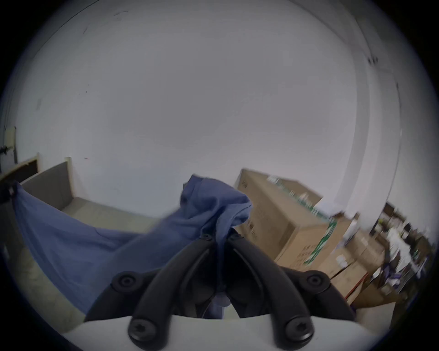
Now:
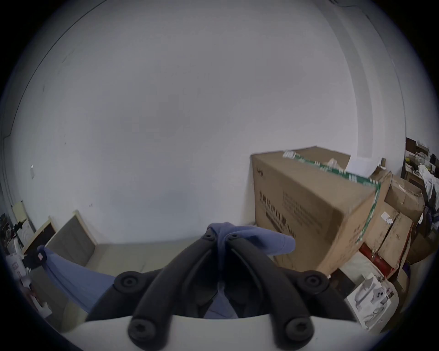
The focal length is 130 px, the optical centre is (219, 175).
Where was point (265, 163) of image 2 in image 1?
[251, 178]
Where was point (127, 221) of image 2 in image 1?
[115, 184]
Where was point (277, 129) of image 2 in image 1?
[271, 156]
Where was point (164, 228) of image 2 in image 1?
[147, 203]
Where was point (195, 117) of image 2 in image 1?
[211, 121]
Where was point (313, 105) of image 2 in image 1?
[308, 148]
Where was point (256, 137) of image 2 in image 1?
[252, 156]
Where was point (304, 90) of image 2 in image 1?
[306, 133]
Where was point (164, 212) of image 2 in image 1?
[152, 188]
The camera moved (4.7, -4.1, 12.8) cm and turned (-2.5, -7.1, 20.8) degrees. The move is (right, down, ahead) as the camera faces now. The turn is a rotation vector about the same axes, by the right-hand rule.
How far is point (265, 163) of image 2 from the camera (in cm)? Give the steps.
In image 1: (251, 178)
Lens distortion: small
Without the rotation = (251, 178) rotated by (2.5, 7.1, -20.8) degrees = (266, 157)
Parallax in y = 157 - 163 = -6 px, too small to triangulate
Depth ≈ 59.9 cm
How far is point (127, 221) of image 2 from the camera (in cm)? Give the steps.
In image 1: (115, 184)
Lens distortion: too large to triangulate
Depth ≈ 76.8 cm
